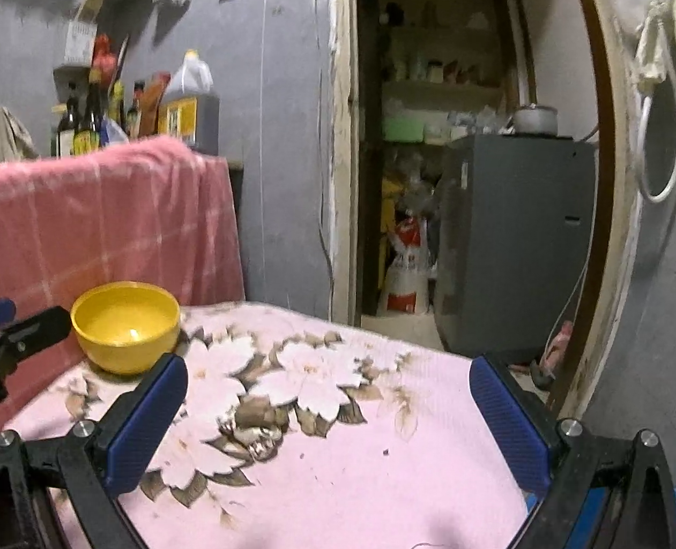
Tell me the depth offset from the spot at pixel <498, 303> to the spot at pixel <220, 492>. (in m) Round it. Roughly -0.87 meters.
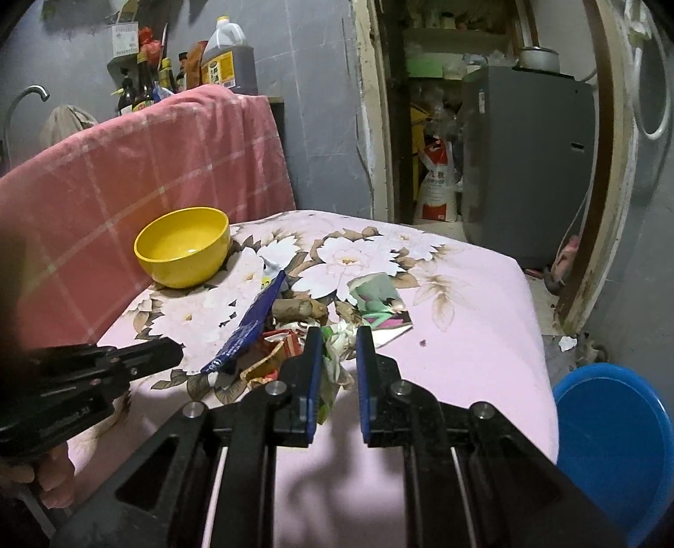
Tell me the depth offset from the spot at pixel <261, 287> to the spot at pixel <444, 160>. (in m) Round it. Roughly 1.04 meters.
